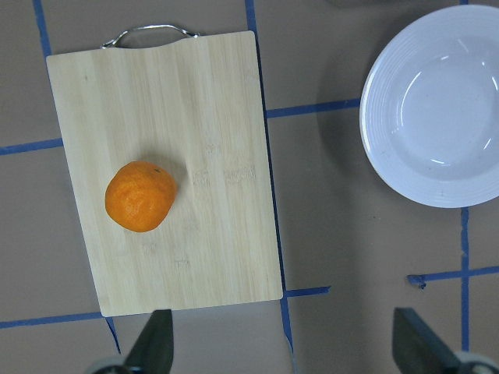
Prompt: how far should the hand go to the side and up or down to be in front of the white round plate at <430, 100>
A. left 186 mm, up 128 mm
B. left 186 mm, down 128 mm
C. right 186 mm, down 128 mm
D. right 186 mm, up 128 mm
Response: D

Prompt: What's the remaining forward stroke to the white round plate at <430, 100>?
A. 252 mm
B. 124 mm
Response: A

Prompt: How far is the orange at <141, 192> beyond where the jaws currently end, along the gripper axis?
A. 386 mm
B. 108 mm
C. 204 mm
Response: C

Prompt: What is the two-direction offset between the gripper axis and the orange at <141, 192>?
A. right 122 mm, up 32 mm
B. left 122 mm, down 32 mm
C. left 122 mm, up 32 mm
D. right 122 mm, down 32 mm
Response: C

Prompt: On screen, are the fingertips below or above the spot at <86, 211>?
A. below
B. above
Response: A

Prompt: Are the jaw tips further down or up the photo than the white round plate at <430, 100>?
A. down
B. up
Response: A

